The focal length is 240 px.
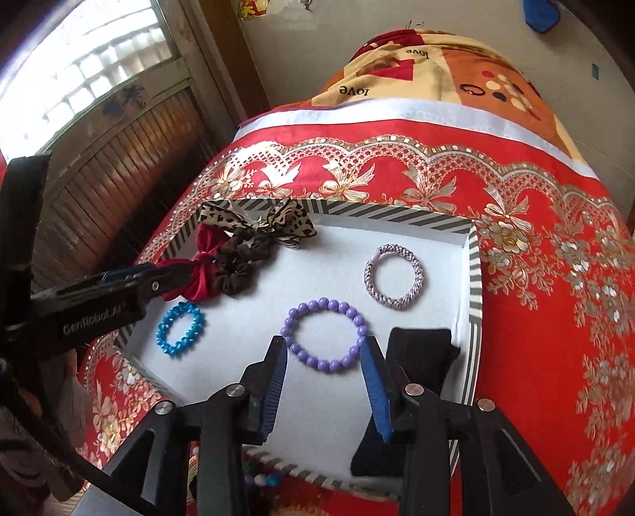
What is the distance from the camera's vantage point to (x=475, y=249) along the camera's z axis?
17.2 cm

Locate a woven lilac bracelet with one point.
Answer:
(393,249)

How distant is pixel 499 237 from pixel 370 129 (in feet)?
0.762

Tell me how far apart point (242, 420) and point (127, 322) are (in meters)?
0.080

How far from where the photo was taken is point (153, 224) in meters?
0.471

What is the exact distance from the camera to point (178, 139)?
0.462 metres

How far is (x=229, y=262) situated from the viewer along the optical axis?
23.6cm

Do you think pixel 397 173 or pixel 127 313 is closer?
pixel 127 313

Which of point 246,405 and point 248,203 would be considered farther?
point 248,203

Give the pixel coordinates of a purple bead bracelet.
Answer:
(324, 305)

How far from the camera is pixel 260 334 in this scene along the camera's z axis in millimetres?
210

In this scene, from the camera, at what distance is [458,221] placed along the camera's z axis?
0.637ft

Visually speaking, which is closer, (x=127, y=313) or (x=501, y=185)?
(x=127, y=313)

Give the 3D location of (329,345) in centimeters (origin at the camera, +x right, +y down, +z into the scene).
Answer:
(0.8, 5.1, 19.1)

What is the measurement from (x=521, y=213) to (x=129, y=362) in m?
0.470

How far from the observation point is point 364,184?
0.293m

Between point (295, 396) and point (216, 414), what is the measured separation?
0.120 m

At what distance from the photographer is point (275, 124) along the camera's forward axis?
369 millimetres

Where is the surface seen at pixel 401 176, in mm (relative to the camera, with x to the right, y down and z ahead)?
(104, -134, 278)
